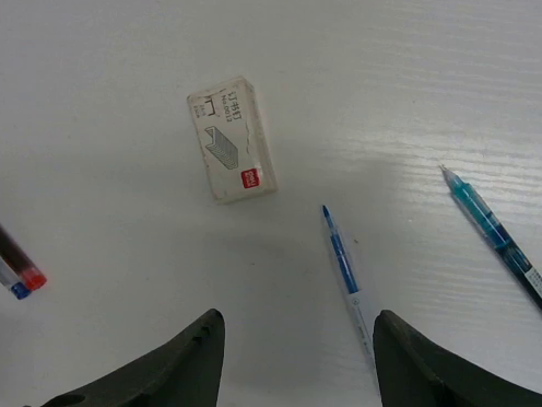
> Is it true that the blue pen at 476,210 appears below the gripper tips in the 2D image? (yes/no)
no
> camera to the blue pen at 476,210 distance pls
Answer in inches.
7.9 inches
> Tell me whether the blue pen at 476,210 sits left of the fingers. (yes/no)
no
